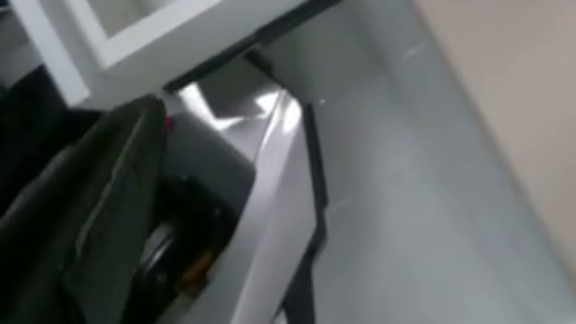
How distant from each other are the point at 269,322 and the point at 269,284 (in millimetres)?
51

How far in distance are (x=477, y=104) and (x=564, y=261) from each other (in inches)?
2.21

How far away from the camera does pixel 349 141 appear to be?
100.0 centimetres

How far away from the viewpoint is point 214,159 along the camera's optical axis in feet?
2.651

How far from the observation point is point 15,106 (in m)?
0.852

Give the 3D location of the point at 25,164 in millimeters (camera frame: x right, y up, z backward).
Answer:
(-323, 0, -879)

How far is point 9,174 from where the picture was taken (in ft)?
2.887

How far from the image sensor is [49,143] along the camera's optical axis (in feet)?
2.871

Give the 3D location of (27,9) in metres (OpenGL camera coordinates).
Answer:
(-0.177, 0.107, -0.482)

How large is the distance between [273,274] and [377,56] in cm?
36.9

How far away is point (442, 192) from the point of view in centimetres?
98.4

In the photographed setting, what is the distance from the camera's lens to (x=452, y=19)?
7.79 inches

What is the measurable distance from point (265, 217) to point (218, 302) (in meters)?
0.111

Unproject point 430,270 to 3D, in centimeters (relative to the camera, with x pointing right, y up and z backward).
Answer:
(21.7, -16.1, -99.4)

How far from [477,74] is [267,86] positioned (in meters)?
0.602

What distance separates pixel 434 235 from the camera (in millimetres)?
989

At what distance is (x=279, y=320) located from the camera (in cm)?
84.6

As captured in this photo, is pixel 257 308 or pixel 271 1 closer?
pixel 271 1

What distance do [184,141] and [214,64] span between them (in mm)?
181

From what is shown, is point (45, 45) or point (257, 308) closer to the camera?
point (45, 45)
